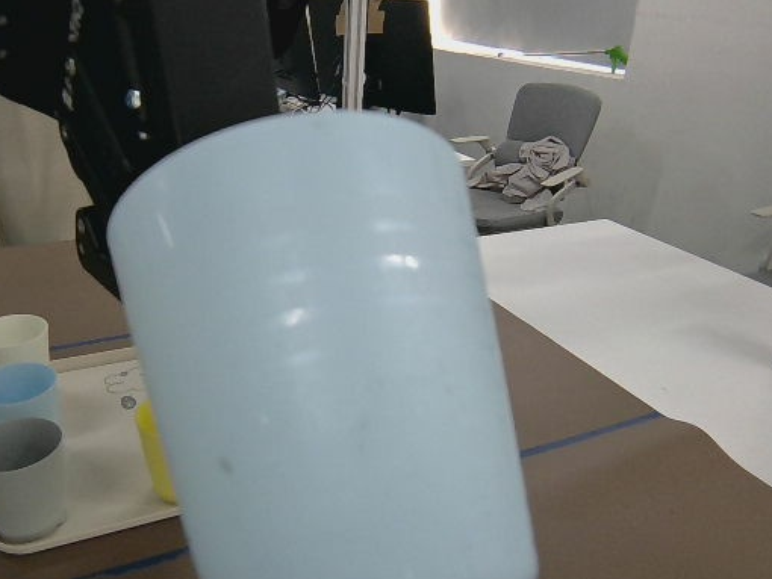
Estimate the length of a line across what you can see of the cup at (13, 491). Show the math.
Physical size ≈ 10.0 cm
Edges: (12, 421), (15, 542)
Size in pixels = √((15 - 12)² + (542 - 421)²) = 121 px
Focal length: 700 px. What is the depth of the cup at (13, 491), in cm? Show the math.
Distance = focal length × physical size / size in pixels = 700 × 10.0 / 121 = 57.9 cm
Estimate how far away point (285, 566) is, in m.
0.118
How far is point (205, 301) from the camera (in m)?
0.126
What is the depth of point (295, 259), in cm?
12.3
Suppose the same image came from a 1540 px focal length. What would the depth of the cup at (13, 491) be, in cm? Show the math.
Distance = focal length × physical size / size in pixels = 1540 × 10.0 / 121 = 127.3 cm
